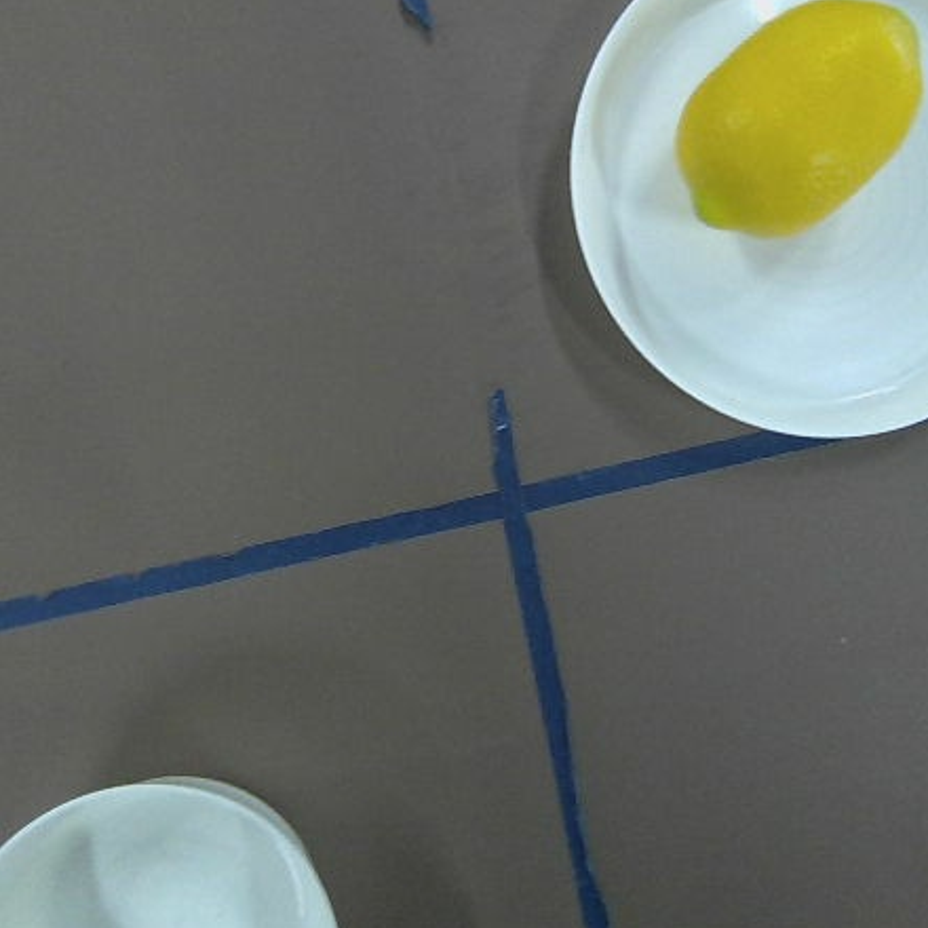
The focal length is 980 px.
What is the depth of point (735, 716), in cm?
37.2
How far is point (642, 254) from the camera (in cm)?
37.2
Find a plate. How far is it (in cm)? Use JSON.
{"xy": [857, 325], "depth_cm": 37.5}
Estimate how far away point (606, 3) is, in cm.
38.3
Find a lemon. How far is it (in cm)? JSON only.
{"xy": [804, 110], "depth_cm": 33.9}
